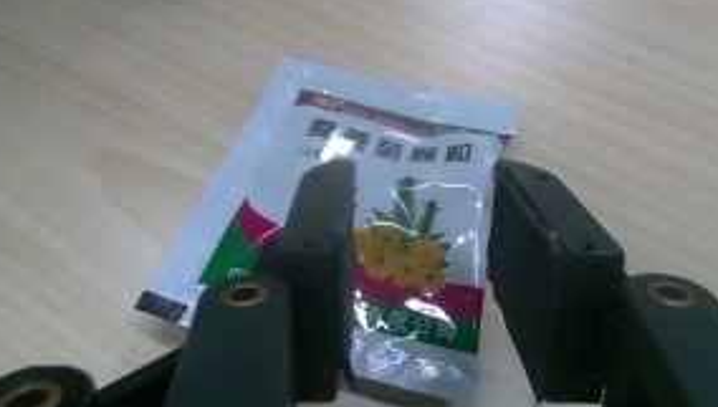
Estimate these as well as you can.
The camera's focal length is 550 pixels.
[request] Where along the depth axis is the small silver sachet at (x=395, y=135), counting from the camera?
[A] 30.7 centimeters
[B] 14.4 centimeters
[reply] [B] 14.4 centimeters
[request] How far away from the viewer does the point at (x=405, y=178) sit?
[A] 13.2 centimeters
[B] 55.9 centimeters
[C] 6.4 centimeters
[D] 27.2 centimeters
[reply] [A] 13.2 centimeters
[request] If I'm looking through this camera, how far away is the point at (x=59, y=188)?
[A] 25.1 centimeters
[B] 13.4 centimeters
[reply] [B] 13.4 centimeters
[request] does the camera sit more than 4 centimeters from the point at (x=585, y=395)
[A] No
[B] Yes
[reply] [B] Yes
